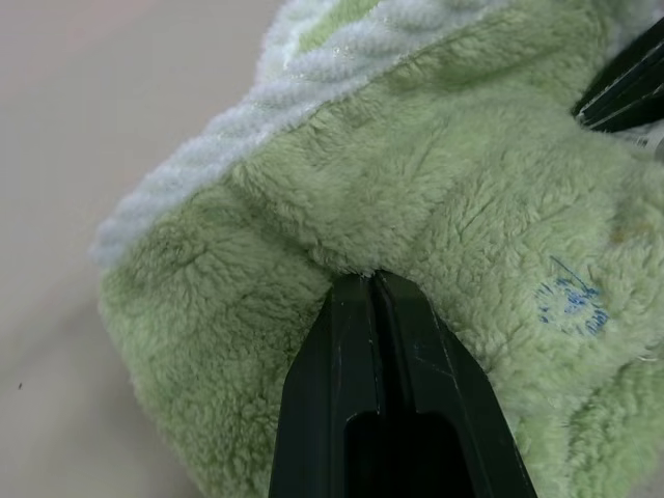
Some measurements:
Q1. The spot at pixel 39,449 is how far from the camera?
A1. 4.6 inches

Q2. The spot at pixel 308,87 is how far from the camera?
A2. 3.7 inches

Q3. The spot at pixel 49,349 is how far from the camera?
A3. 5.2 inches

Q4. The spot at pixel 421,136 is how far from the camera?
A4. 3.9 inches

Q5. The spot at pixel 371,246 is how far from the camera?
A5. 3.6 inches

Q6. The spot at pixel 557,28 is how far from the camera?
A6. 4.0 inches

